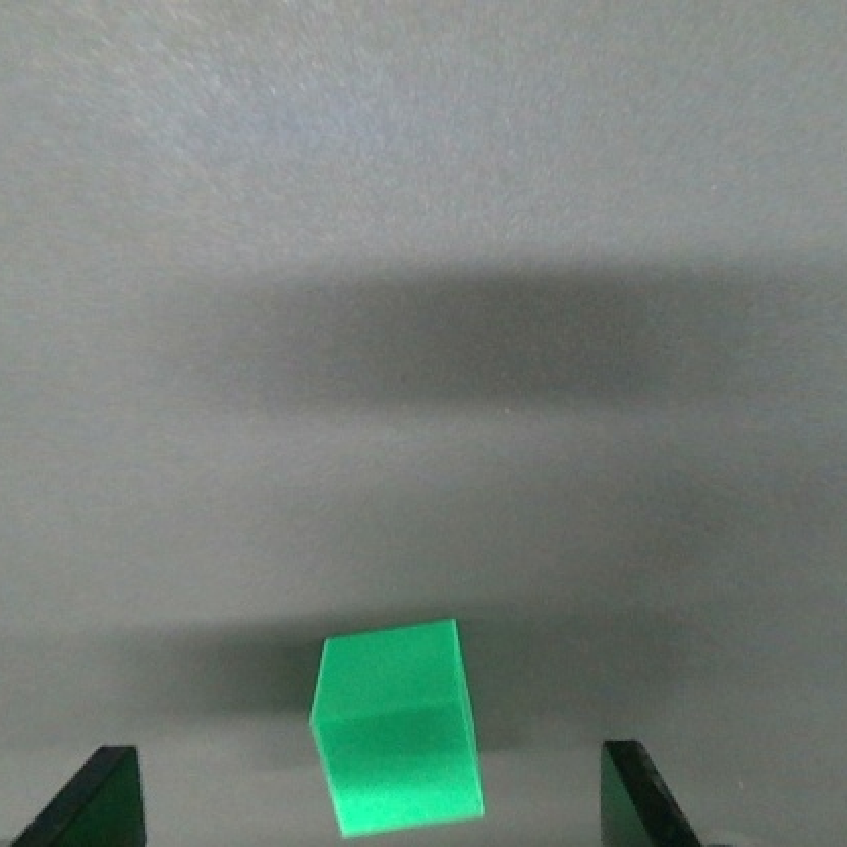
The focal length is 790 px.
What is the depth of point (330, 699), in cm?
18.2
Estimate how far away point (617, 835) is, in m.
0.138
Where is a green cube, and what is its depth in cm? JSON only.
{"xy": [400, 727], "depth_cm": 17.6}
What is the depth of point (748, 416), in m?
0.186
